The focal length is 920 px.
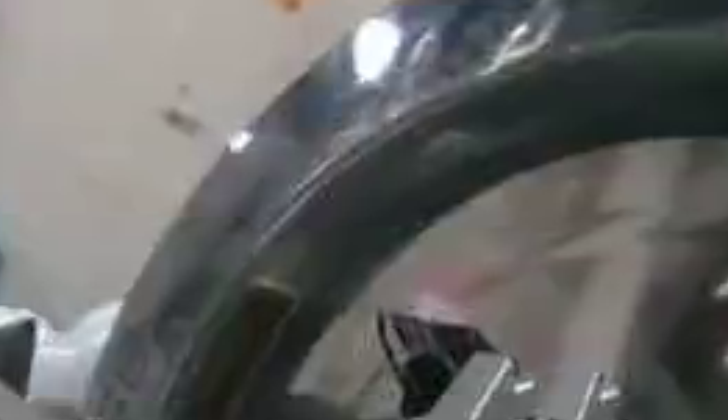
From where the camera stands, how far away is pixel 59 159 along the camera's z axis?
2377mm

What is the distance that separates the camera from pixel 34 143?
2360 millimetres

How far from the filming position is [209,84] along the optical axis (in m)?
2.452

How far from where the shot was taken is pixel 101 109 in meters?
2.393

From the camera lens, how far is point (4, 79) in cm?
233.0

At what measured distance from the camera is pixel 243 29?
8.091ft

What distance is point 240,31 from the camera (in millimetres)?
2465

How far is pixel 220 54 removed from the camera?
2.454 m
